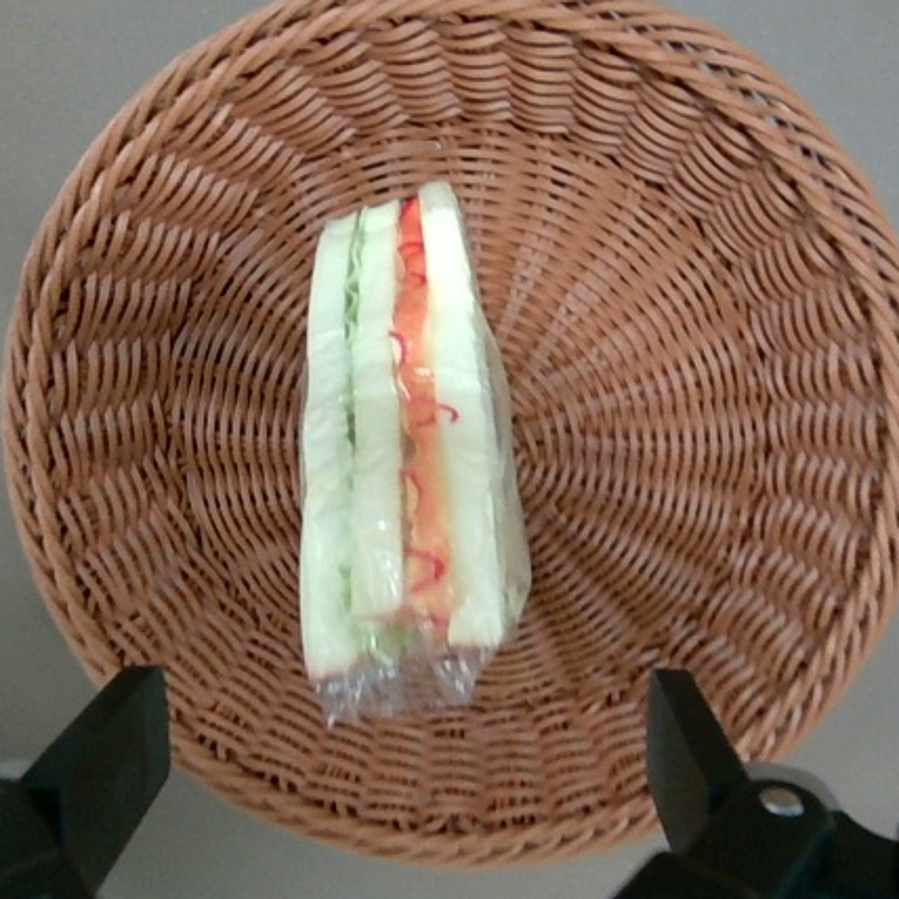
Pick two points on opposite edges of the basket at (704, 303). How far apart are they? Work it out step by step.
Physical span ≈ 29.0 cm
Edge pixels: (74, 648), (859, 177)
Span in the image = √((859 - 74)² + (648 - 177)²) = 915 px
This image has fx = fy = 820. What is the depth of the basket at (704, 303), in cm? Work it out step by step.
Depth = focal length · physical span / span in the image = 820 · 29.0 / 915 = 26.0 cm
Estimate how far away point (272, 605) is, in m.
0.312
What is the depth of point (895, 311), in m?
0.240
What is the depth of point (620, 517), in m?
0.301
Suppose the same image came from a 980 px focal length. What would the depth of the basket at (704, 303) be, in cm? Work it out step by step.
Depth = focal length · physical span / span in the image = 980 · 29.0 / 915 = 31.1 cm
